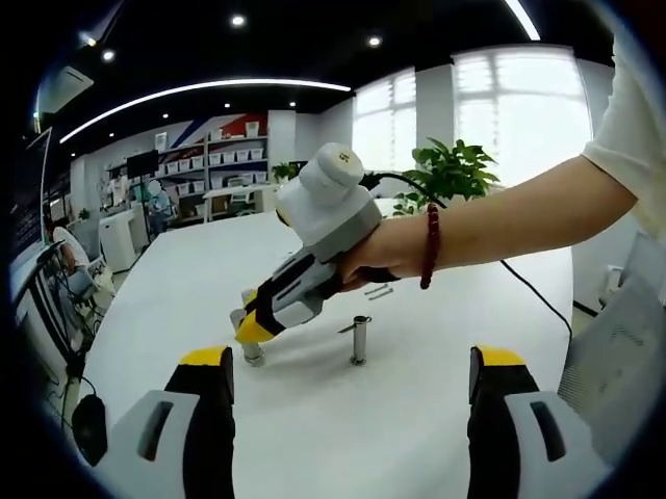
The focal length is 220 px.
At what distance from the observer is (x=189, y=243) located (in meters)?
0.606

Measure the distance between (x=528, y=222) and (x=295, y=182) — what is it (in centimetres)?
18.6

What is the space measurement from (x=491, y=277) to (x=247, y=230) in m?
0.767

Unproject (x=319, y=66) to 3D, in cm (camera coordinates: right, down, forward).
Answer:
(-52.4, -348.9, 297.6)

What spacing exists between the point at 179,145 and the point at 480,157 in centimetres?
565.4

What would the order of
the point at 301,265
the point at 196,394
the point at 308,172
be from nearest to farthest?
the point at 196,394 → the point at 308,172 → the point at 301,265

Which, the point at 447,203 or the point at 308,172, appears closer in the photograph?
the point at 308,172

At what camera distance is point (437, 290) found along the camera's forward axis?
37.5cm

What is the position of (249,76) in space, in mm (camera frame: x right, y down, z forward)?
(-1825, -3270, 2773)

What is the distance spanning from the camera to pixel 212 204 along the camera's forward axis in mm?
3932

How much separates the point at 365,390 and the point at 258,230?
674mm

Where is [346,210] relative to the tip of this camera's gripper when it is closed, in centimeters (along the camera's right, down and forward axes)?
(-0.5, -8.9, 3.9)

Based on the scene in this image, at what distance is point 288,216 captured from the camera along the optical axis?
0.525 ft

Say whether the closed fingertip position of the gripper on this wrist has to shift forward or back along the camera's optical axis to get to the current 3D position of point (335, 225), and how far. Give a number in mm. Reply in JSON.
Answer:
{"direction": "forward", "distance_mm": 41}

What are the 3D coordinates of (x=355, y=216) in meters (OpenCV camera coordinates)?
(0.005, -0.027, 0.158)

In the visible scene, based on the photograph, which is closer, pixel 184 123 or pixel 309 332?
pixel 309 332

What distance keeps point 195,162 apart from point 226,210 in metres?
1.386

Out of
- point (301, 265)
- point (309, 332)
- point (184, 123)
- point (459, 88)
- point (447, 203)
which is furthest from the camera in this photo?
point (184, 123)

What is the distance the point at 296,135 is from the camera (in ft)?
15.776

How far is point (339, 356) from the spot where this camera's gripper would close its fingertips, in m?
0.140

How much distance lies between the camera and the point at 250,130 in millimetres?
4102

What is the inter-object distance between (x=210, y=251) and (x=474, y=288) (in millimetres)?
663

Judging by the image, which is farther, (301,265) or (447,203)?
(447,203)

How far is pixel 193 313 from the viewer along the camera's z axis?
0.290 meters

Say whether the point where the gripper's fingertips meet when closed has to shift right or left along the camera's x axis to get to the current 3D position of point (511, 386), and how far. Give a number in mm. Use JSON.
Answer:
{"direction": "right", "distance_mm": 62}

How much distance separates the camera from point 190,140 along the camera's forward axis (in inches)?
143.46

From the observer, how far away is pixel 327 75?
3.396 meters
